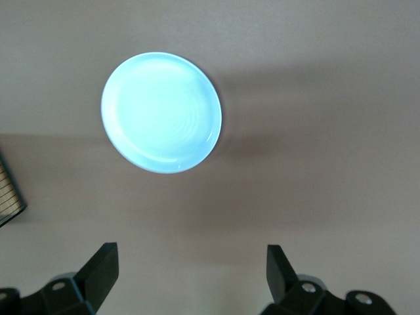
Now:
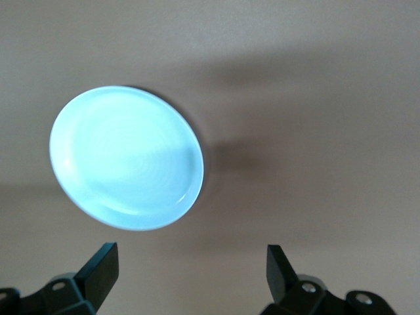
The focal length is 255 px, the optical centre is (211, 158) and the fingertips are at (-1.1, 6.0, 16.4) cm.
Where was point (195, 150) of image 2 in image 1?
[216, 109]
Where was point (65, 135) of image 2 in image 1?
[115, 90]
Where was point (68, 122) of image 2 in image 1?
[120, 79]
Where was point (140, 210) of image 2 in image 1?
[166, 158]
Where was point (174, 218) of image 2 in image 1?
[191, 165]
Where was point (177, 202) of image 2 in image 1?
[196, 150]
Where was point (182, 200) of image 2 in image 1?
[200, 149]
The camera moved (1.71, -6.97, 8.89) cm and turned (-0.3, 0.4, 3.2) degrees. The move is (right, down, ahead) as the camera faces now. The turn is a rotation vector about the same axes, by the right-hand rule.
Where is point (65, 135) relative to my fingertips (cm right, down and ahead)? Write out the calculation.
Match in image 1: (115, 90)
Lens distortion: small
Corrected for the turn = (115, 90) rotated by (0.3, -0.4, -3.2) degrees = (109, 94)
Parallax in x = 109 − 65 = 44 px
Pixels from centre = 109 − 211 = -102 px
Depth = (focal length × move right − pixels from centre × move ahead) ÷ parallax = (255 × 1.71 − (-102) × 8.89) ÷ 44 = (436.05 − (-906.78)) ÷ 44 = 1342.83 ÷ 44 = 30.5 cm
Right of the camera ≈ -17.7 cm
Down from the camera ≈ -2.8 cm
From the fingertips = (right, down, depth) − fingertips = (-17.7, -2.8, 30.5) − (-1.1, 6.0, 16.4) = (-16.6, -8.8, 14.1) cm
Between the fingers? no
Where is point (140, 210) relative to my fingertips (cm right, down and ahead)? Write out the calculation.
Match in image 1: (166, 158)
Lens distortion: small
Corrected for the turn = (166, 158) rotated by (0.3, -0.4, -3.2) degrees = (164, 159)
Parallax in y = 159 − 210 = -51 px
Pixels from centre = 159 − 158 = 1 px
Depth = (focal length × move down − pixels from centre × move ahead) ÷ parallax = (255 × (-6.97) − 1 × 8.89) ÷ (-51) = (-1777.35 − 8.89) ÷ (-51) = -1786.24 ÷ (-51) = 35.0 cm
Right of the camera ≈ -9.9 cm
Down from the camera ≈ 7.3 cm
From the fingertips = (right, down, depth) − fingertips = (-9.9, 7.3, 35.0) − (-1.1, 6.0, 16.4) = (-8.8, 1.3, 18.6) cm
Between the fingers? no
